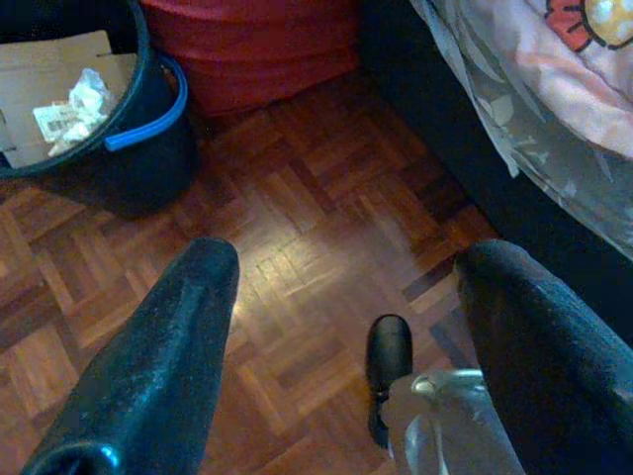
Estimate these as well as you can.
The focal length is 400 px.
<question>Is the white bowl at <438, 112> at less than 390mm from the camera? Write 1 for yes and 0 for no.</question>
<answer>Not visible.</answer>
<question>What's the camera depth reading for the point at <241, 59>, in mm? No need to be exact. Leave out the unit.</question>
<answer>625</answer>
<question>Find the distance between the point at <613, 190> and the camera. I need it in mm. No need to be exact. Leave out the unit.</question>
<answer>383</answer>
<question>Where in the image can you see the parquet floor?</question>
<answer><298, 228></answer>
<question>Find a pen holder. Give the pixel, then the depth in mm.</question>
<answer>Not in the image.</answer>
